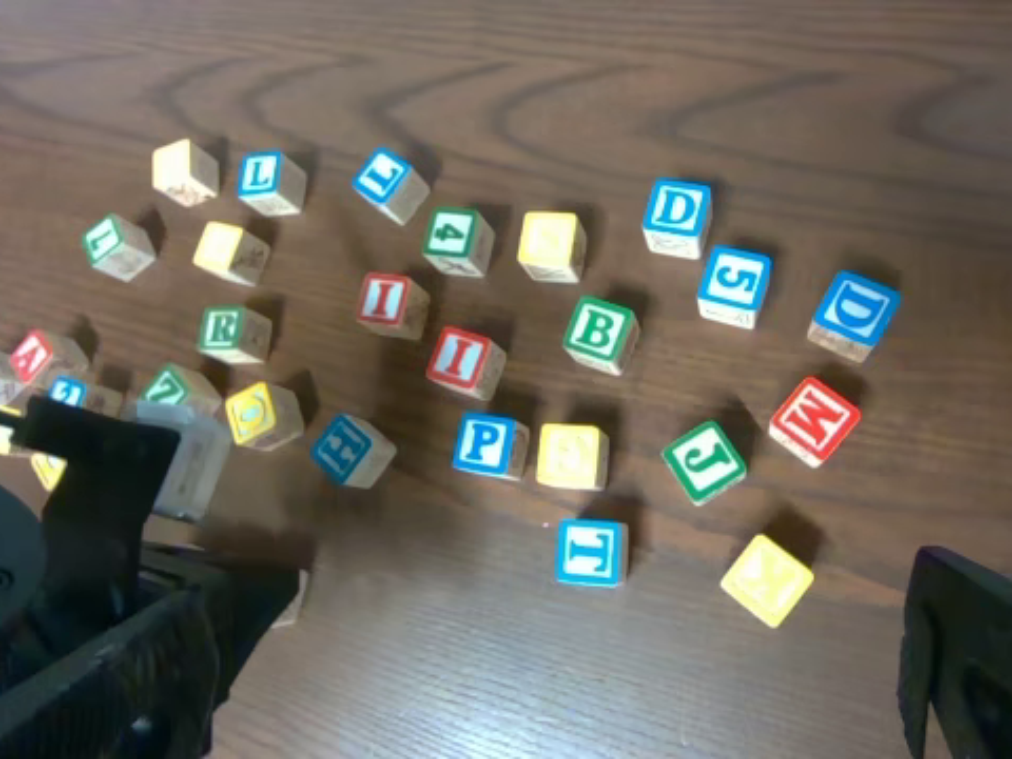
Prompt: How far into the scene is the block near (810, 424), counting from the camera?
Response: Around 0.315 meters.

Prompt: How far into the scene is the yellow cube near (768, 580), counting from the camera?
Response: Around 0.306 meters.

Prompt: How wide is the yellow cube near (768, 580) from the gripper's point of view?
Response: About 0.030 meters, judging by the image.

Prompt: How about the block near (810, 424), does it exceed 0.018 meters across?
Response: yes

